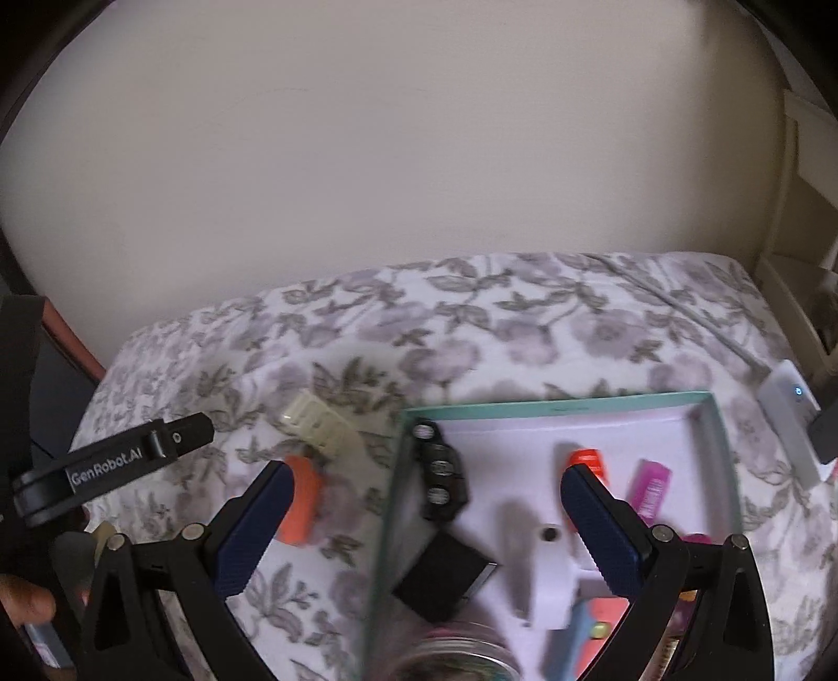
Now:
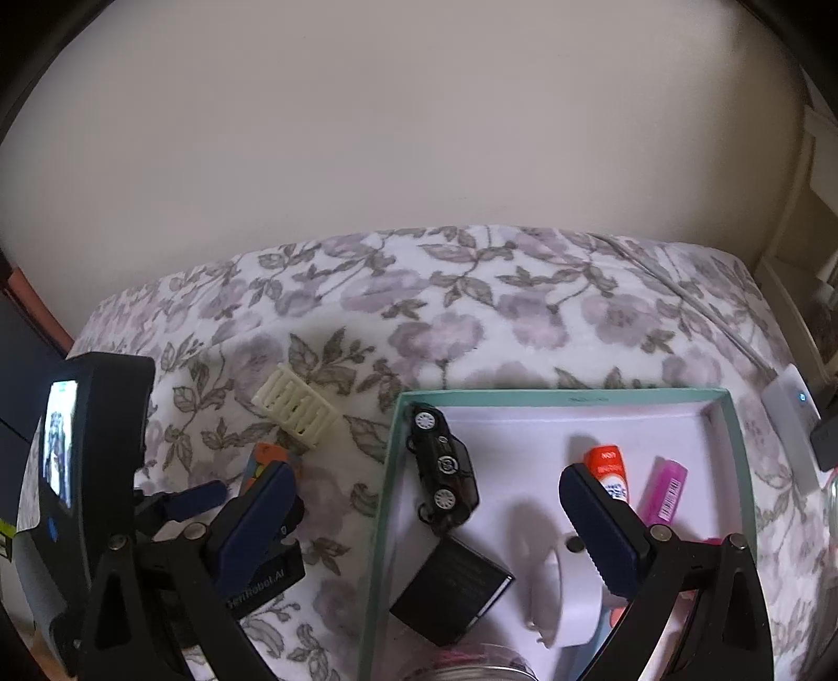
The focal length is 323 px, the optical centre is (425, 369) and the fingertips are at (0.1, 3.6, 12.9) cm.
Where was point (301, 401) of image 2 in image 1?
[322, 420]
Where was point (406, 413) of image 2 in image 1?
[409, 426]
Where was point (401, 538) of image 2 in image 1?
[405, 533]
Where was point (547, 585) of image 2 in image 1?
[531, 574]
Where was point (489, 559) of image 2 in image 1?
[478, 549]
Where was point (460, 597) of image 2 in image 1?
[451, 581]
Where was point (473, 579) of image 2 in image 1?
[463, 565]
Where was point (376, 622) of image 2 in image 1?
[380, 605]
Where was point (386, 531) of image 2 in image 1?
[392, 527]
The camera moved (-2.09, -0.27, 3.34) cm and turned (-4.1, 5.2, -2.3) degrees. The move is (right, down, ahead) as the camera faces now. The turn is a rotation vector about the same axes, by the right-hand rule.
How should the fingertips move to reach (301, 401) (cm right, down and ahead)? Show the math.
Same point in image 1: (322, 420)
Lens distortion: too large to triangulate
Depth ≈ 18.9 cm
Right of the camera ≈ -7.6 cm
Down from the camera ≈ 2.0 cm
From the fingertips = (right, down, depth) - fingertips = (-7.6, 2.0, 18.9) - (0.1, 3.6, 12.9) = (-7.7, -1.6, 6.0) cm
Between the fingers? no
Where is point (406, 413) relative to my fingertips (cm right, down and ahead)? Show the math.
Same point in image 1: (409, 426)
Lens distortion: small
With the camera's turn undone = (409, 426) rotated by (4.1, -5.2, 2.3) degrees = (378, 402)
Shift in x = 378 - 406 = -28 px
Pixels from centre = 378 - 425 = -47 px
Depth = (focal length · move right - pixels from centre · move ahead) / shift = (323 · (-2.09) - (-47) · 3.34) / (-28) = (-675.07 - (-156.98)) / (-28) = -518.09 / (-28) = 18.5 cm
Right of the camera = (x - centre x) · depth / focal length = (406 - 425) · 18.5 / 323 = -1.1 cm
Down from the camera = (y - centre y) · depth / focal length = (413 - 369) · 18.5 / 323 = 2.5 cm
From the fingertips = (right, down, depth) - fingertips = (-1.1, 2.5, 18.5) - (0.1, 3.6, 12.9) = (-1.2, -1.1, 5.6) cm
Between the fingers? no
